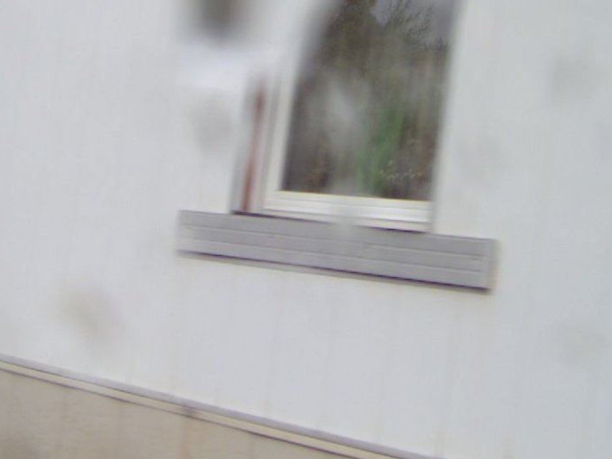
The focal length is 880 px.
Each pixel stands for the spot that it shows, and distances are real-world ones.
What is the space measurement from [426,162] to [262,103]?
29.8 inches

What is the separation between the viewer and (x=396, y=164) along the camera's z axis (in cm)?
382

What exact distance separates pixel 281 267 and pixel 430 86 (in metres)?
1.07

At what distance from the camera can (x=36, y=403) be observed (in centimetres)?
407

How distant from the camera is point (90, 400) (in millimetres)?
3945

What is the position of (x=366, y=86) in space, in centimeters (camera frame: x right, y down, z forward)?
(27, -64, 420)

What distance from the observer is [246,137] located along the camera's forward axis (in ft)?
12.5

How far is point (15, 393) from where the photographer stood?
4.19 m

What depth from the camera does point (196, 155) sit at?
3918 millimetres

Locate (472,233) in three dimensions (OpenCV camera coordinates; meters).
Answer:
(0.61, 0.02, 3.28)

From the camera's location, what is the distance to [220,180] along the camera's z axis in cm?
385

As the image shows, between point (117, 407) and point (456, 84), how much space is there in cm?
196

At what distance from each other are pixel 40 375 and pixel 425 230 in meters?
1.99

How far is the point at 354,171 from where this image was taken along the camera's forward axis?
403 centimetres

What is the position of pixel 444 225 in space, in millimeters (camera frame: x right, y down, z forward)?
(511, -10, 3327)

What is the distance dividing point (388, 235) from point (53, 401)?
180cm

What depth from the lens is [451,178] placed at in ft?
11.0

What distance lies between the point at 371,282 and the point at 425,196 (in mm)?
467
